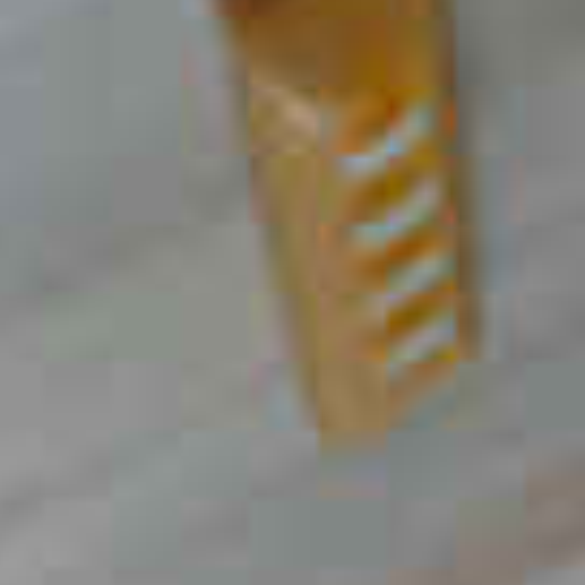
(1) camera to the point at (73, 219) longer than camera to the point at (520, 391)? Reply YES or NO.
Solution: NO
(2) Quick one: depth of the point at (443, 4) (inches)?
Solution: 9.1
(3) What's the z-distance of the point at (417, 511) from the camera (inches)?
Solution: 12.6
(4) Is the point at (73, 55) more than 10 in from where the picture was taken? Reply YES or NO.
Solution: NO
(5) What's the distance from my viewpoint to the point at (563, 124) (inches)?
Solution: 11.1
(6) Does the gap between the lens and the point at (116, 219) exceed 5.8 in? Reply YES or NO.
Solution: YES
